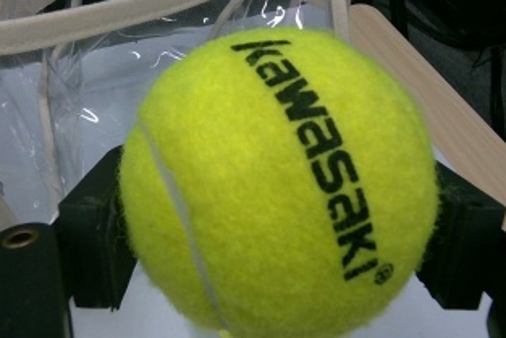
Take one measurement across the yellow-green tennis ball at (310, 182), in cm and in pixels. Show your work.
Physical size ~ 5.8 cm
Edge pixels: (120, 182), (435, 182)
Size in pixels = 435 - 120 = 315 px
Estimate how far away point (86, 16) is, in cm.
11.8
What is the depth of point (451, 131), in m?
0.387
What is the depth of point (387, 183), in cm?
5.7
